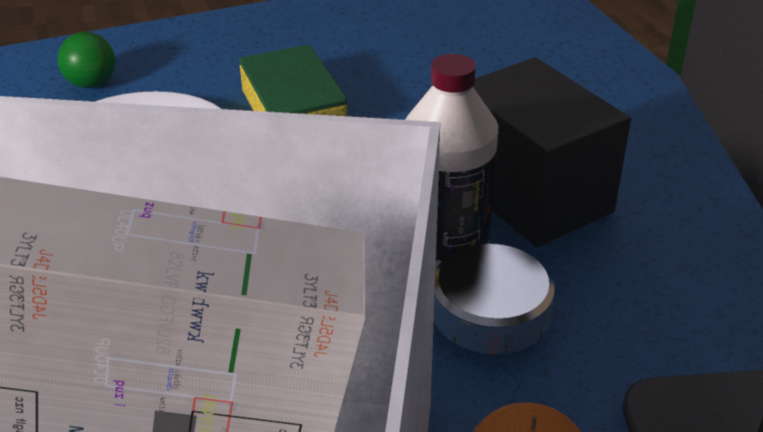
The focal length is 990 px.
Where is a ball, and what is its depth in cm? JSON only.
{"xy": [86, 59], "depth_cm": 92.7}
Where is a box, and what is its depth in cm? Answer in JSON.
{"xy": [552, 150], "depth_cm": 71.5}
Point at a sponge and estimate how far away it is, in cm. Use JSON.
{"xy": [291, 83], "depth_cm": 89.8}
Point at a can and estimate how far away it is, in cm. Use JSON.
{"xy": [492, 299], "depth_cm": 67.4}
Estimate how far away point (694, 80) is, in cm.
69.6
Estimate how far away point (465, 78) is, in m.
0.662
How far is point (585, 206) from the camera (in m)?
0.776
